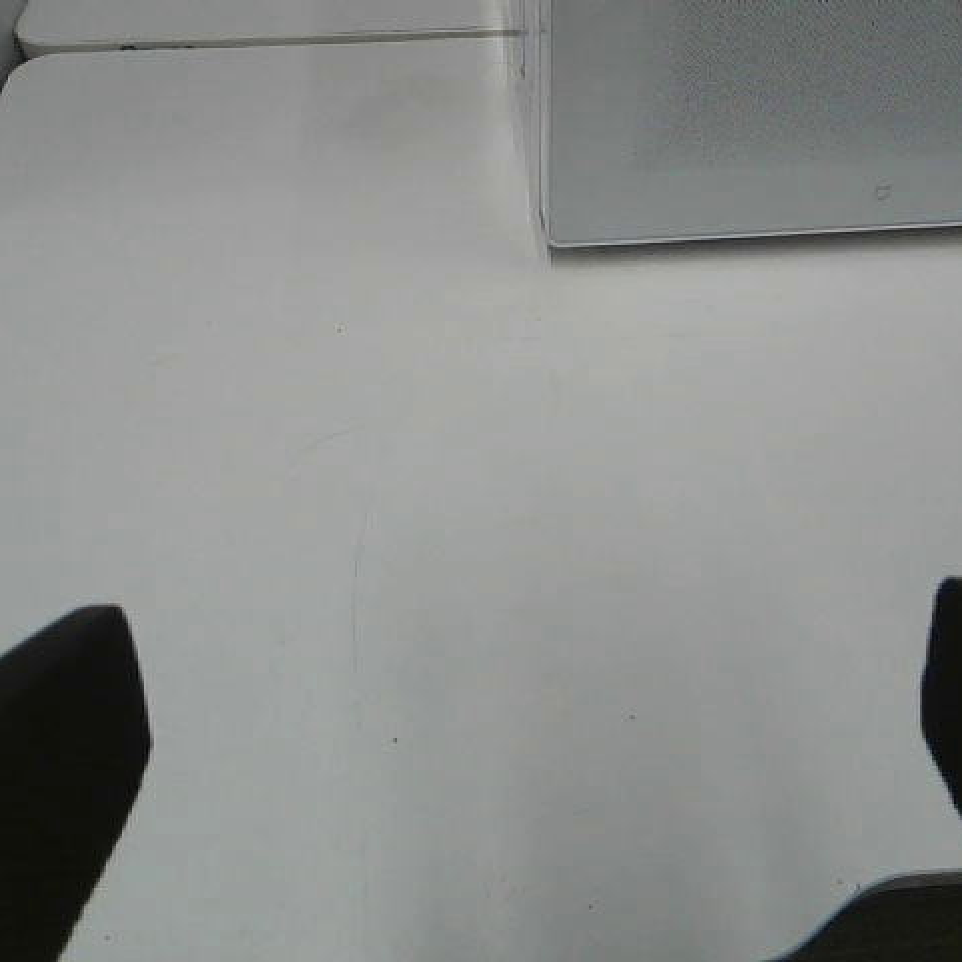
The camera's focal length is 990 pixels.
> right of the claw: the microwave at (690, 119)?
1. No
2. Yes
2.
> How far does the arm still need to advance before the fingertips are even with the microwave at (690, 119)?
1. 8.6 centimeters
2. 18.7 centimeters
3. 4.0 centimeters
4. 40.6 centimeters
4.
